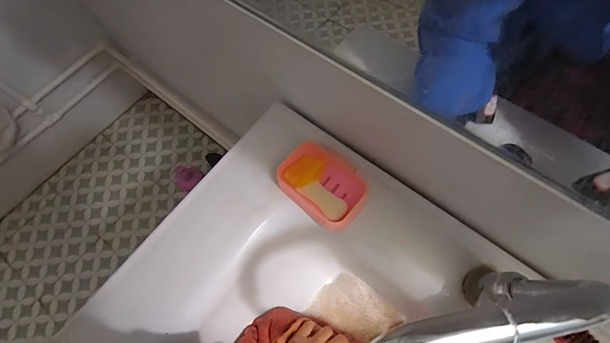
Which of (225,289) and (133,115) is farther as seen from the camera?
(133,115)

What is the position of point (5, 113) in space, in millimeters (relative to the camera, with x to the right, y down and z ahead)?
(-977, -188, 1015)

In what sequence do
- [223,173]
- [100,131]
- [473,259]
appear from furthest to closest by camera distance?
[100,131], [223,173], [473,259]

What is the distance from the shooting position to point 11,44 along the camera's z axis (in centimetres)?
102.2

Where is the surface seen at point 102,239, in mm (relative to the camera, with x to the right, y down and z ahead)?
(-781, 262, 1197)

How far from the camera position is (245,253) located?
45.4 cm

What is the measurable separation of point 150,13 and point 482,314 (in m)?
1.469

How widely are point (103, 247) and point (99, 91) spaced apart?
0.629 meters

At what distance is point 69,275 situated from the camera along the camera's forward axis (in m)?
1.149

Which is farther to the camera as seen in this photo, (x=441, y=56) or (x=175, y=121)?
(x=175, y=121)

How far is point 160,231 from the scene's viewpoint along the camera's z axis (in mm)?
445

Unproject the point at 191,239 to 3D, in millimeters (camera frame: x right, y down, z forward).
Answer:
(-162, 98, 446)

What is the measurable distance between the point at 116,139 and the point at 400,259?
1.389 m

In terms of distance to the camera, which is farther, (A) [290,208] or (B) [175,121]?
(B) [175,121]

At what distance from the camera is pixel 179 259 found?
1.433ft

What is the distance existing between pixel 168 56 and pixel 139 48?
0.120 m

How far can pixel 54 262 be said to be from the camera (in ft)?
3.835

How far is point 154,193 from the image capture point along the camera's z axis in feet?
4.181

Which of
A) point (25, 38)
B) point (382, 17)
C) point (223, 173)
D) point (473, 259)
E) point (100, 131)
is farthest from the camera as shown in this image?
point (382, 17)

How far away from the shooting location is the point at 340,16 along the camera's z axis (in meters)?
1.761

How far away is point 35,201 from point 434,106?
1.561 m

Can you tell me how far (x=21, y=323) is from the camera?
1083 millimetres

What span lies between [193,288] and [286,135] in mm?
263
